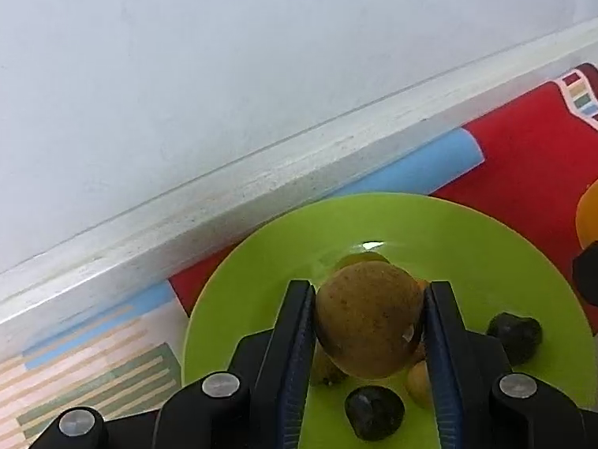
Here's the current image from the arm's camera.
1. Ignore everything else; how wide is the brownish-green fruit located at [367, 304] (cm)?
2.3 centimetres
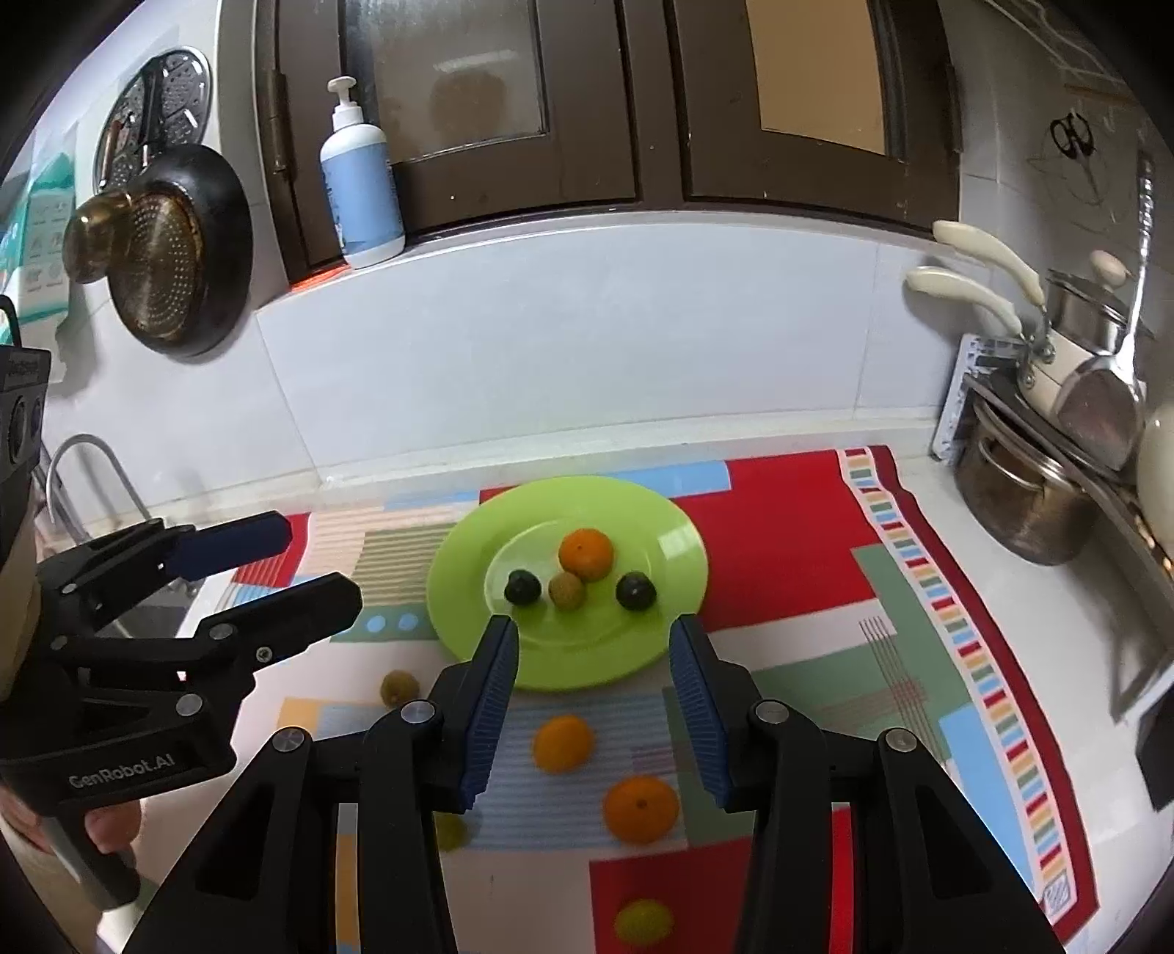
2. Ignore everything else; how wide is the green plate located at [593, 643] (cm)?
21.6 centimetres
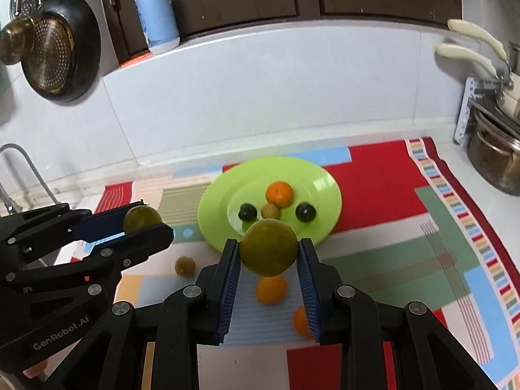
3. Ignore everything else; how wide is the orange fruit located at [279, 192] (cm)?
4.1 centimetres
